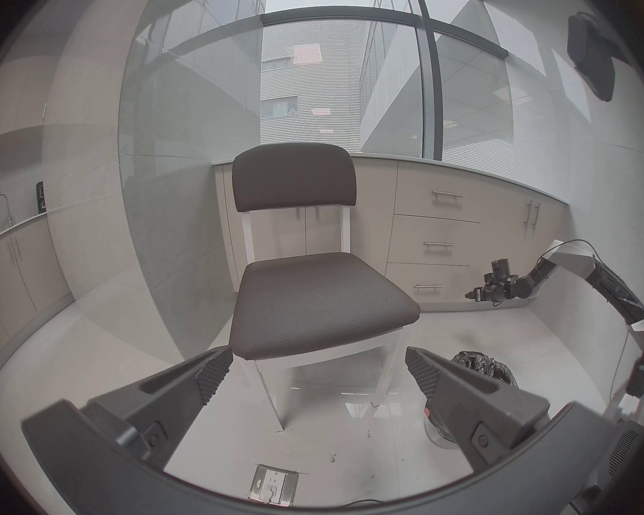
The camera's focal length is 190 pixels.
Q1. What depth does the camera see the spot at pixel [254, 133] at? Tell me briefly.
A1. The spot at pixel [254, 133] sits about 104.4 centimetres away.

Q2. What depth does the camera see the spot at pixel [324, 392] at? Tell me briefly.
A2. The spot at pixel [324, 392] sits about 57.9 centimetres away.

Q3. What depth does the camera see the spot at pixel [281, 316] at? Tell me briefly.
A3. The spot at pixel [281, 316] sits about 31.8 centimetres away.

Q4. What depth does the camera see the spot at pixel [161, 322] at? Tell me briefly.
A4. The spot at pixel [161, 322] sits about 47.2 centimetres away.

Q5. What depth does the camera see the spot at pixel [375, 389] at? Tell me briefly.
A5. The spot at pixel [375, 389] sits about 58.7 centimetres away.

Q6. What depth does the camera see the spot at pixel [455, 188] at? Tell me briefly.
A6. The spot at pixel [455, 188] sits about 67.5 centimetres away.

